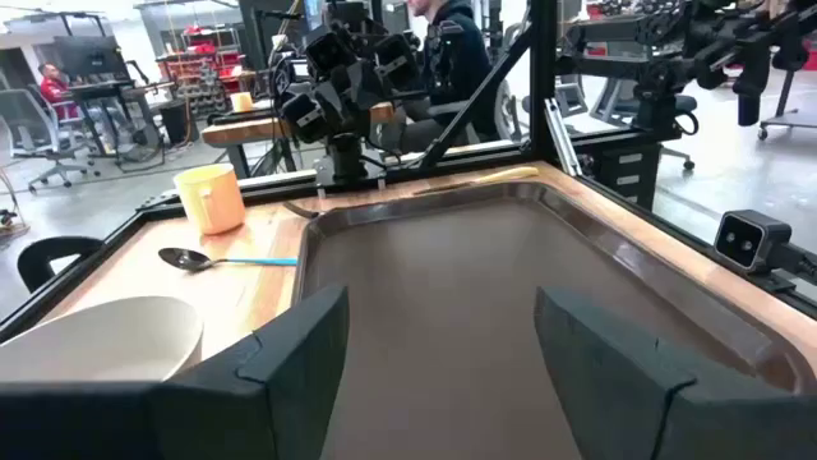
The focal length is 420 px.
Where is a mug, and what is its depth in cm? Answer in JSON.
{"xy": [208, 191], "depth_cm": 60.3}
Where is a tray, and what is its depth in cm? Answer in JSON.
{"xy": [443, 257], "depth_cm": 48.5}
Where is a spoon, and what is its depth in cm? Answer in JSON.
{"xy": [185, 260], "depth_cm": 52.9}
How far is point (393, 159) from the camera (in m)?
0.806
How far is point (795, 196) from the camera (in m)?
2.322
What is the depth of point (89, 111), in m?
4.633
